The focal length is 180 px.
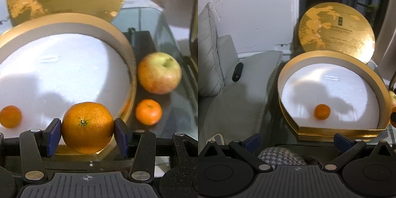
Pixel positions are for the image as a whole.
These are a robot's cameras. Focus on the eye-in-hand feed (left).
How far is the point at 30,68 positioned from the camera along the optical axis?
40.5 centimetres

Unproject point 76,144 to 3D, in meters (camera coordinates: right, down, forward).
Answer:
(-0.017, 0.035, 0.137)

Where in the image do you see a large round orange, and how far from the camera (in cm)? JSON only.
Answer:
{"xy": [87, 127], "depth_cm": 13.4}

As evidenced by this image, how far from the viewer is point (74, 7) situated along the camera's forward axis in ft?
1.41

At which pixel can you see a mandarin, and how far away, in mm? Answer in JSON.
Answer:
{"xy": [148, 112], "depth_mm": 295}

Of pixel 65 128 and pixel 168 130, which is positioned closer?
pixel 65 128

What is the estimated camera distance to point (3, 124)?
0.30 meters

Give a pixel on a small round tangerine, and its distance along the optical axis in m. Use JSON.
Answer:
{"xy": [10, 116], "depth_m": 0.300}

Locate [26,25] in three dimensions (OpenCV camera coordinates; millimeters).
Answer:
(-187, -189, 415)

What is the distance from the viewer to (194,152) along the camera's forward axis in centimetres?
7.9

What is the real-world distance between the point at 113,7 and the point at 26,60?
0.26 m

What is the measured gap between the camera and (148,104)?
0.30 m

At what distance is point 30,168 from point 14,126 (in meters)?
0.28

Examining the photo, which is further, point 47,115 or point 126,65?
point 126,65

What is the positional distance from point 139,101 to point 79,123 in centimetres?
22.7

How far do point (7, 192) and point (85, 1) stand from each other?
0.47 meters

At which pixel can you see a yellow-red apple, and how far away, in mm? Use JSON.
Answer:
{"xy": [159, 73], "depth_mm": 295}

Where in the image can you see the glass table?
(165, 26)

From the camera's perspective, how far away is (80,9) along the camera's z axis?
16.90 inches

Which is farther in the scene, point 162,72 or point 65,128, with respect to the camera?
point 162,72

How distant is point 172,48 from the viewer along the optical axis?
45.4cm

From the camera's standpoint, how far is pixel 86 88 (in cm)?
35.4
